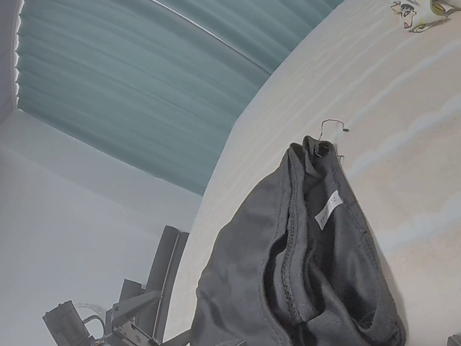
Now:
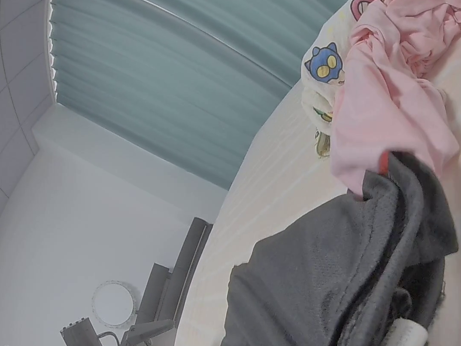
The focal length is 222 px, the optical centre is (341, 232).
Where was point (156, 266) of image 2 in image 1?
[127, 282]
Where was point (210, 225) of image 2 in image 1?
[184, 231]
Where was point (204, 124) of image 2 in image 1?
[177, 121]
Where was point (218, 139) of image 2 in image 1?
[191, 137]
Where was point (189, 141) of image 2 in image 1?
[160, 142]
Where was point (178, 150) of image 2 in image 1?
[148, 153]
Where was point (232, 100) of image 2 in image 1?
[209, 92]
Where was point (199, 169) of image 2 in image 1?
[170, 174]
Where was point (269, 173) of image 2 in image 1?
[298, 103]
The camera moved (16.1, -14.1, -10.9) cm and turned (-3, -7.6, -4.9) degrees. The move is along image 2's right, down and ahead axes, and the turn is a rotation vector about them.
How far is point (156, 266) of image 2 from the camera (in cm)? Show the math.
Same point in image 1: (127, 282)
Lens distortion: too large to triangulate
Depth by eye ≈ 182.8 cm
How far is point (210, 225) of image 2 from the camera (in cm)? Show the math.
Same point in image 1: (184, 231)
Lens distortion: too large to triangulate
Depth by eye ≈ 231.8 cm
